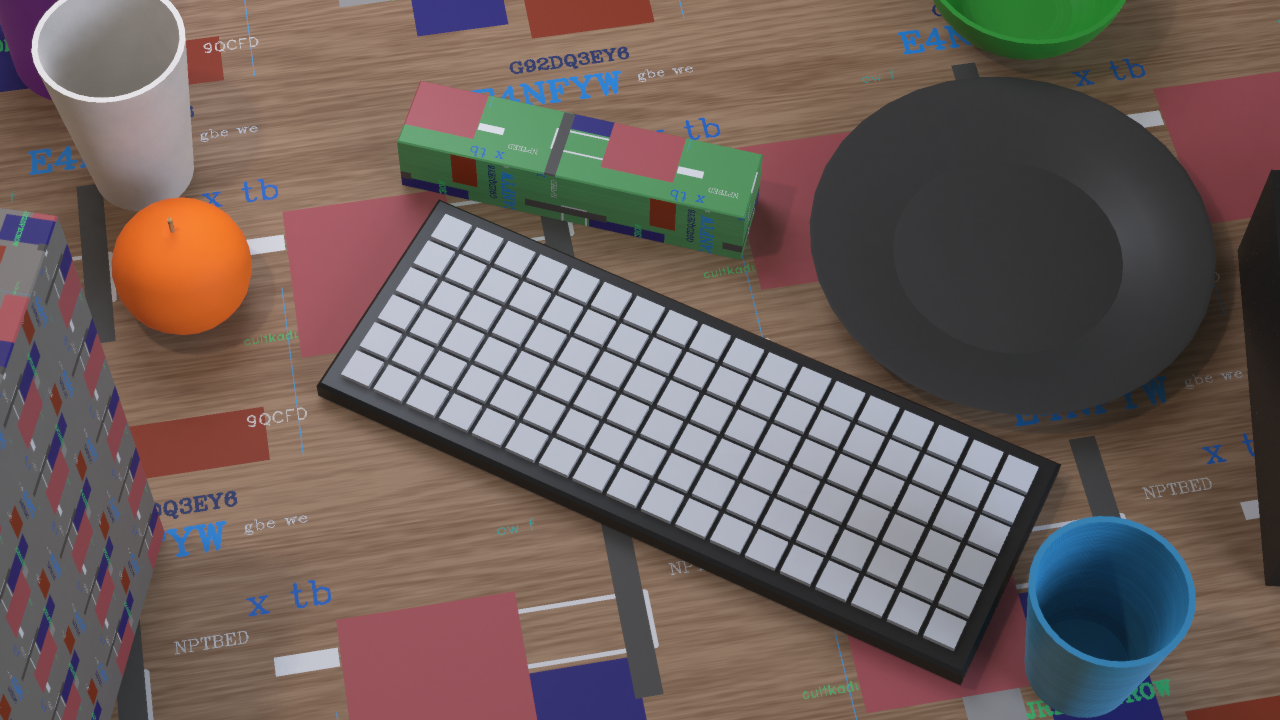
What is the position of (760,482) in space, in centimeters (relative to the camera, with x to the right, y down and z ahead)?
(6.0, 6.1, 120.3)

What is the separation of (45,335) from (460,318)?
318 millimetres

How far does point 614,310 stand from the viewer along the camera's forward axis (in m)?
1.254

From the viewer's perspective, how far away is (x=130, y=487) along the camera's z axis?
1127 mm

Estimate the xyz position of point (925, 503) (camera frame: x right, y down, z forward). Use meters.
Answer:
(0.142, 0.071, 1.199)

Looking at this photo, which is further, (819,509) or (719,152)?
(719,152)

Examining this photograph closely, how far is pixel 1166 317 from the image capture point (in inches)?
49.61

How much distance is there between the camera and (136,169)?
1.261 m

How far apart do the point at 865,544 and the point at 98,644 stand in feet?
1.216

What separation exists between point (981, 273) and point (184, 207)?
16.50 inches

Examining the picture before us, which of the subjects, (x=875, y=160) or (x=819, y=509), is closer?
(x=819, y=509)

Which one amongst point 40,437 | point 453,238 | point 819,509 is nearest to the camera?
point 40,437

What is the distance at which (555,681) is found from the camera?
1165mm

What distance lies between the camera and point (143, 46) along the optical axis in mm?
1270

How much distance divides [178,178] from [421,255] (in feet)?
0.461

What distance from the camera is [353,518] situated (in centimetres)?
120.8

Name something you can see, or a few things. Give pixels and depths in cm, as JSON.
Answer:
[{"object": "cup", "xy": [1103, 613], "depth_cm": 117.3}, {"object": "keyboard", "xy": [696, 438], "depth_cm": 121.6}]

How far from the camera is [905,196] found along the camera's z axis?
1.308m
